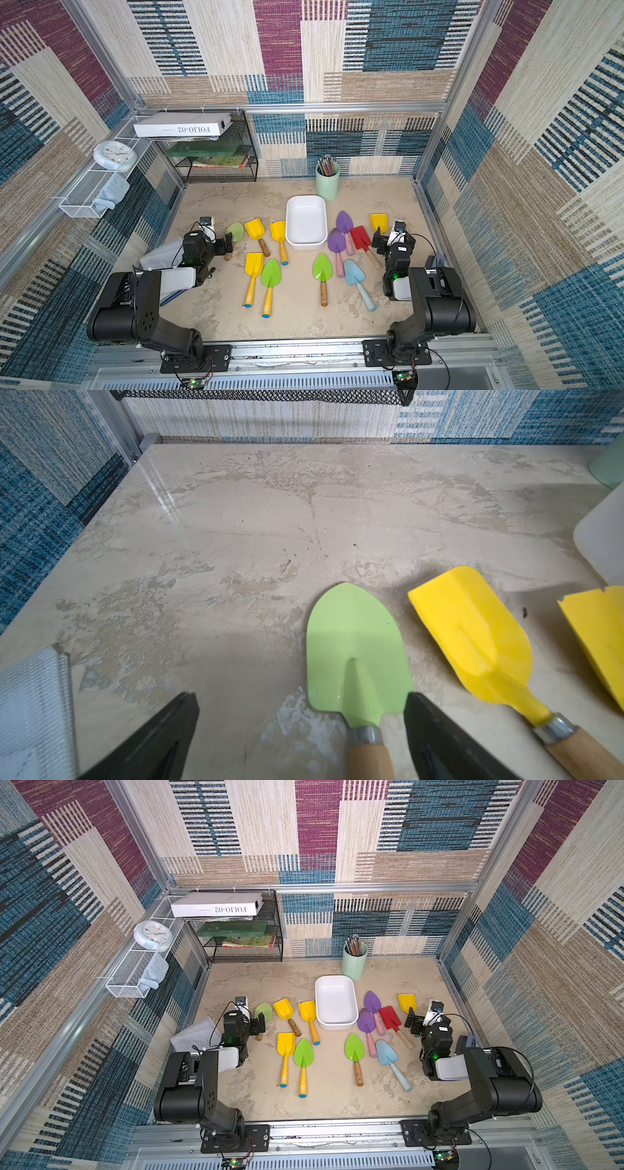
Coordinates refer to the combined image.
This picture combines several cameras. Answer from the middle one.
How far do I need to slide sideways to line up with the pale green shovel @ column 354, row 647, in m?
For the pale green shovel @ column 354, row 647: 0.04 m to the right.

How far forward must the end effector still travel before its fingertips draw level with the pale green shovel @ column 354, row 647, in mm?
58 mm forward.

